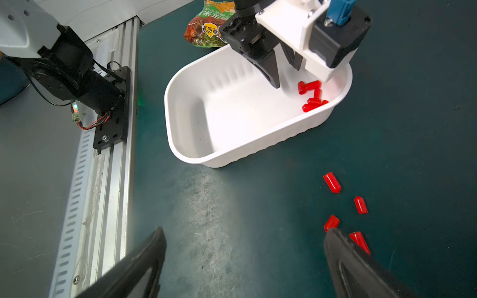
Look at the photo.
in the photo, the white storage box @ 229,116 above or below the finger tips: above
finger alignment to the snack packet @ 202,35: 8.4 centimeters left and 12.3 centimeters up
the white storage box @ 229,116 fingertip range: 23.3 centimeters
